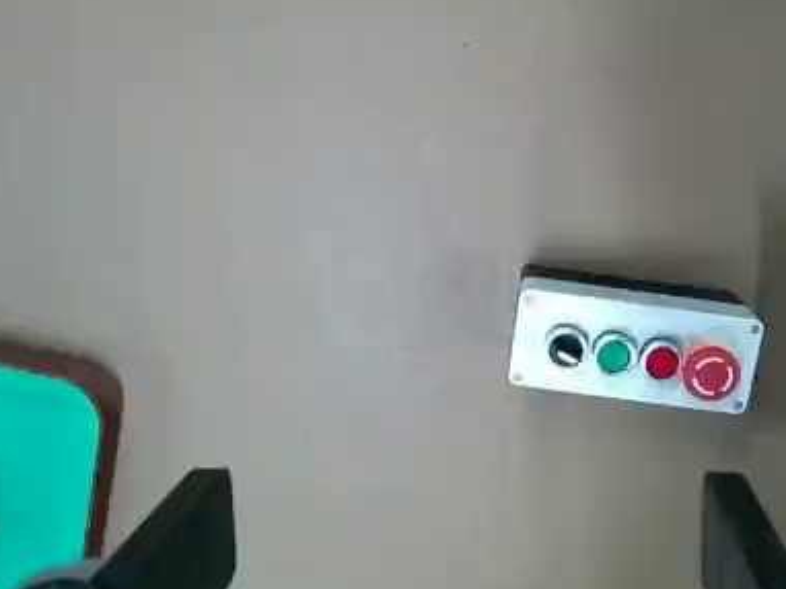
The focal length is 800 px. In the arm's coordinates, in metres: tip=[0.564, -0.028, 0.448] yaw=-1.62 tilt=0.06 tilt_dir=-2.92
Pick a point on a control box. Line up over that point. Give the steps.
Control box: at (632, 340)
Spot straight below the gripper: (505, 184)
Gap right in the image ≈ 0.088 m
Gap up in the image ≈ -0.100 m
Image right, in the arm's axes = (cos(yaw), sin(yaw)) = (cos(-1.62), sin(-1.62)) = (-0.049, -0.999)
Image up, in the arm's axes = (-sin(yaw), cos(yaw)) = (0.999, -0.049)
Move = gap right · image right + gap up · image up = 0.088 · (-0.049, -0.999) + (-0.100) · (0.999, -0.049) = (-0.104, -0.083) m
Target = tip + move = (0.564, -0.028) + (-0.104, -0.083) = (0.460, -0.111) m
Distance to move = √((-0.104)² + (-0.083)²) = 0.133 m
Lined up before the move (within 0.02 m)? 0.133 ≥ 0.02, so no
